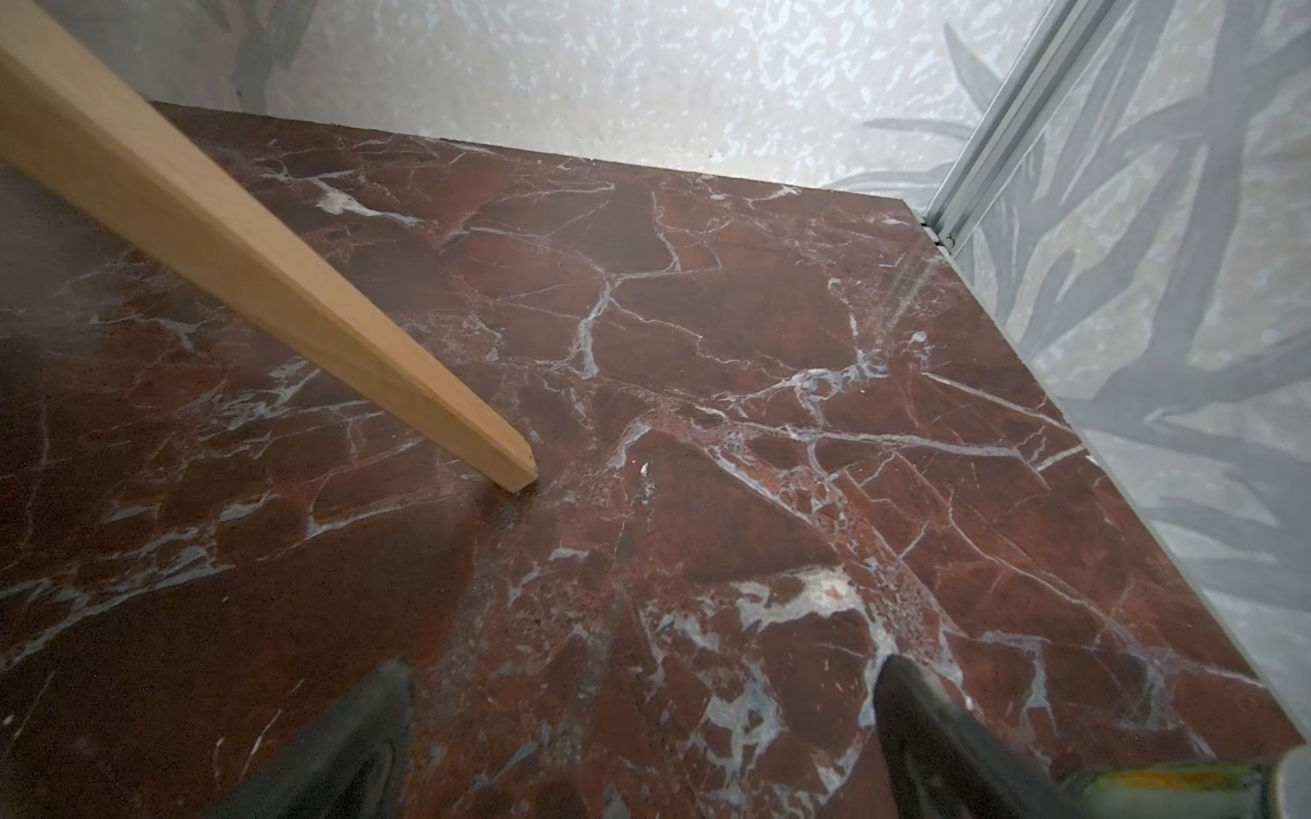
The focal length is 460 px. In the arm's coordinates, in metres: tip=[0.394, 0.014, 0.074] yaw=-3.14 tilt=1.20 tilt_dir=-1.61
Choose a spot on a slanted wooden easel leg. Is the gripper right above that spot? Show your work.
Slanted wooden easel leg: at (283, 283)
Spot straight below the gripper: (617, 736)
Error right in the image ≈ -0.082 m
Error up in the image ≈ 0.057 m
Image right, in the arm's axes = (cos(yaw), sin(yaw)) = (cos(-3.14), sin(-3.14)) = (-1.000, -0.002)
Image up, in the arm's axes = (-sin(yaw), cos(yaw)) = (0.002, -1.000)
Move = error right × image right + error up × image up = -0.082 × (-1.000, -0.002) + 0.057 × (0.002, -1.000) = (0.082, -0.057) m
New position = tip + move = (0.394, 0.014) + (0.082, -0.057) = (0.476, -0.043) m
Distance to move = √(0.082² + (-0.057)²) = 0.100 m
Lined up (within 0.02 m)? 0.100 ≥ 0.02, so no
